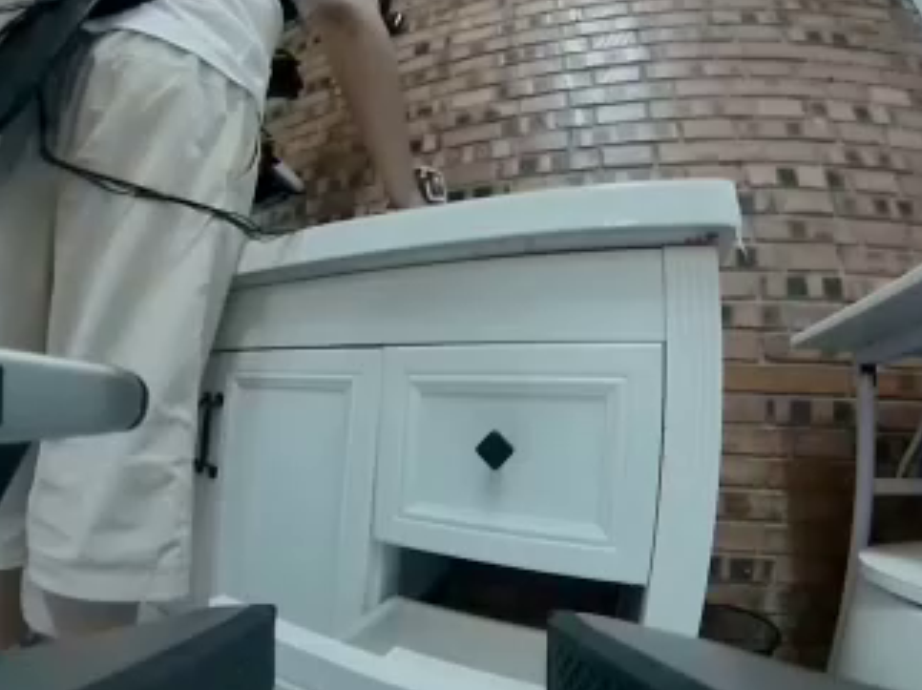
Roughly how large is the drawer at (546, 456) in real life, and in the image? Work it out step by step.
Physical span ≈ 27.5 cm
Endpoints: (382, 446), (656, 464)
Span in pixels = sqrt((656 - 382)^2 + (464 - 446)^2) = 275 px
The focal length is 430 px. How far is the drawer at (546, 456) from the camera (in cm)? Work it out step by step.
Depth = focal length * physical span / span in pixels = 430 * 27.5 / 275 = 43.0 cm
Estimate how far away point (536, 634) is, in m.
0.378
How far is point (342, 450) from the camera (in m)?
0.505
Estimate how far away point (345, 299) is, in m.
0.520
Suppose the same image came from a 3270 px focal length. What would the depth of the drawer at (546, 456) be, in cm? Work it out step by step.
Depth = focal length * physical span / span in pixels = 3270 * 27.5 / 275 = 327.0 cm
